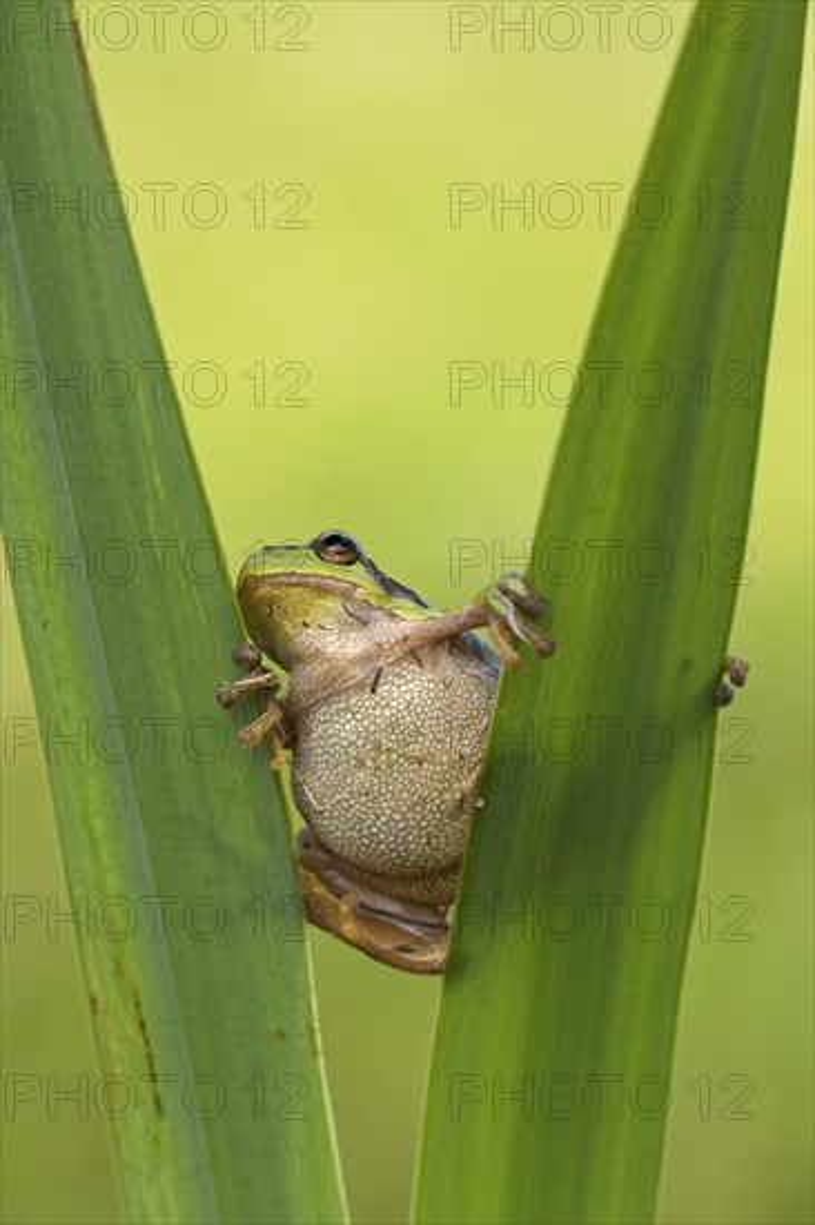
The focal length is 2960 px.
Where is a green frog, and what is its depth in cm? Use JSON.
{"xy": [375, 731], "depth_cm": 27.6}
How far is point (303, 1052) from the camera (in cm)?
22.0
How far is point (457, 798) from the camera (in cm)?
27.6
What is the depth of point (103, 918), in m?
0.217
